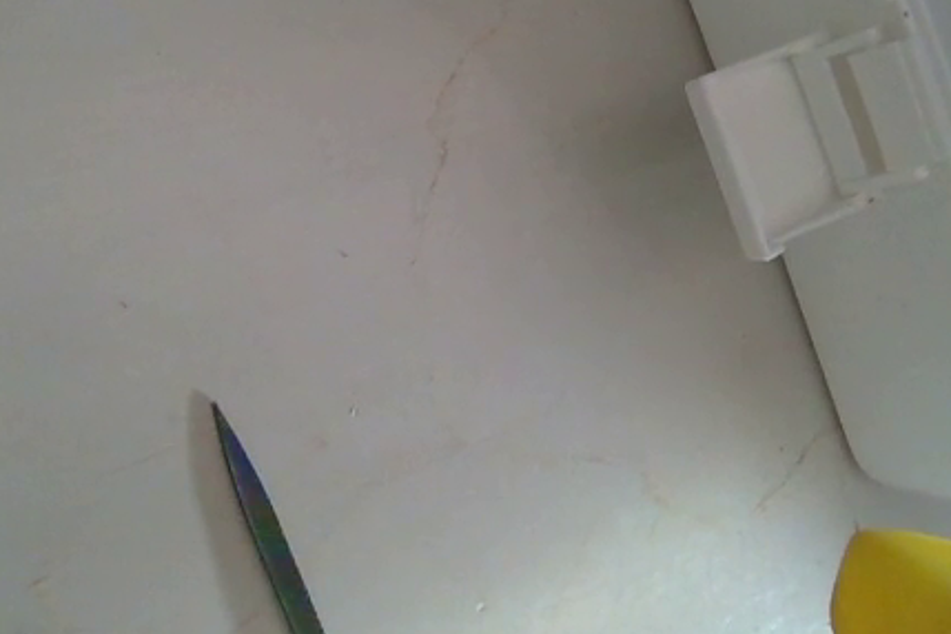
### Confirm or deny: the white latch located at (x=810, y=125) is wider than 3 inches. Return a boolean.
False

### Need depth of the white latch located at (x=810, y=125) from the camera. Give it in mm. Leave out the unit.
226

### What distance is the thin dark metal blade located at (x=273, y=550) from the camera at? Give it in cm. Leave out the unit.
20.9

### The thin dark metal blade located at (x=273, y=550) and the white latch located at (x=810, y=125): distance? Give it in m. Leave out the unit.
0.174

